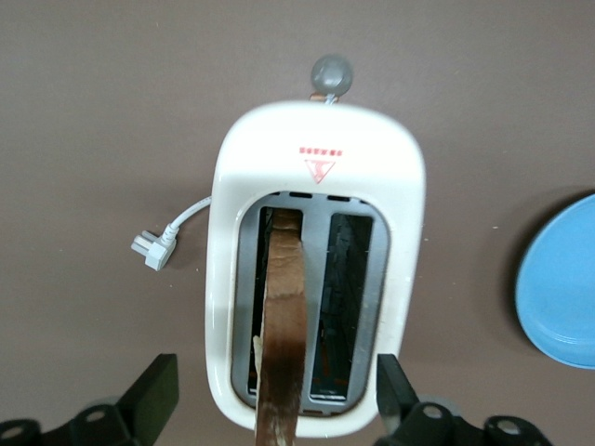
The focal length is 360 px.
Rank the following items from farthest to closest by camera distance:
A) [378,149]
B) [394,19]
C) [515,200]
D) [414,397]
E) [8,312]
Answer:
[8,312]
[515,200]
[394,19]
[378,149]
[414,397]

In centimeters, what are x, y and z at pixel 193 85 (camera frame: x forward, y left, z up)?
(34.5, 10.3, 13.6)

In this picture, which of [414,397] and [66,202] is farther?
[66,202]

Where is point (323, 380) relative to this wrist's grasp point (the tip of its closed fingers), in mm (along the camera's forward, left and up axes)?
(82, -26, -43)

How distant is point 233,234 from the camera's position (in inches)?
8.30

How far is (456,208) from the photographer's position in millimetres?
372

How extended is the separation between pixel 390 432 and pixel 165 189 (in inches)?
12.43

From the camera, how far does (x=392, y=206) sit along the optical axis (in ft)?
0.684

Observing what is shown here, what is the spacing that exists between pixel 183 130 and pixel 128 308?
8.14 inches

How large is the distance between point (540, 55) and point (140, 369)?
534mm

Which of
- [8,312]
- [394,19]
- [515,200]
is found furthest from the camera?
[8,312]

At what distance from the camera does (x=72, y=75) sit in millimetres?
343

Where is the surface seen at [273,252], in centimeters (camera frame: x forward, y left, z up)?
(19.8, 1.5, -1.4)

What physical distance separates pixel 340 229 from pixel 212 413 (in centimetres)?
32.9

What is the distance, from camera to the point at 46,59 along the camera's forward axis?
34.0cm

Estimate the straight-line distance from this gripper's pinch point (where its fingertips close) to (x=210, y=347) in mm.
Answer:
85

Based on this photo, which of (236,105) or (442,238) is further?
(442,238)

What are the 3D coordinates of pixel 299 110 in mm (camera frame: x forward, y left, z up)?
(199, 0, 65)

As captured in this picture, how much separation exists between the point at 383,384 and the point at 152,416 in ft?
0.279

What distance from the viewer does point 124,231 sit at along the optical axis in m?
0.379

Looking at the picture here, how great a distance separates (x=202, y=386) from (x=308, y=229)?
0.996ft

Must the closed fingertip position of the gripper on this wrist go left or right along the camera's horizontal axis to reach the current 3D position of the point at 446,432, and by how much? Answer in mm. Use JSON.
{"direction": "right", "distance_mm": 50}

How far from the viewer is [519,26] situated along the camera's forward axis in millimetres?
331

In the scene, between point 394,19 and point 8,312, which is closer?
point 394,19

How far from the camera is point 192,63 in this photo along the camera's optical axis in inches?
13.40

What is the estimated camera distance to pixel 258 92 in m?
0.346

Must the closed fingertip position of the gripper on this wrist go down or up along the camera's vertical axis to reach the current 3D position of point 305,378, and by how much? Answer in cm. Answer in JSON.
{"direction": "down", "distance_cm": 3.9}
